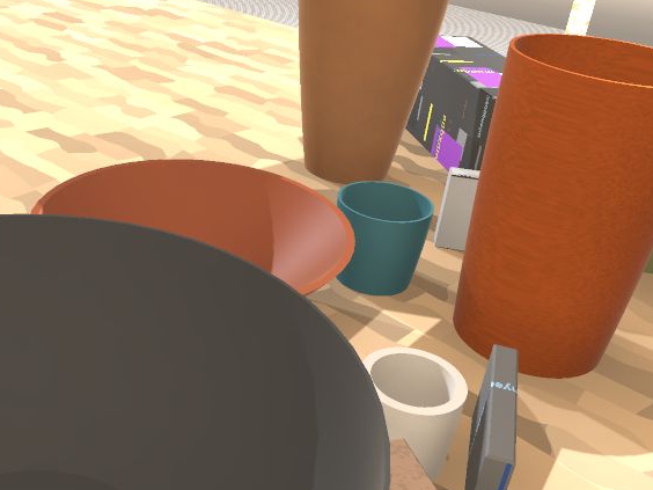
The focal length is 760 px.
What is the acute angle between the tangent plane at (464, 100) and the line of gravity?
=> 0°
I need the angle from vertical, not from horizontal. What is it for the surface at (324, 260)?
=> 41°
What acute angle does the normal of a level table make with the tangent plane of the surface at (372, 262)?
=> 6°
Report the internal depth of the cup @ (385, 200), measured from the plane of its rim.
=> 36 millimetres
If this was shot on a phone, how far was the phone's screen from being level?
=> 62°
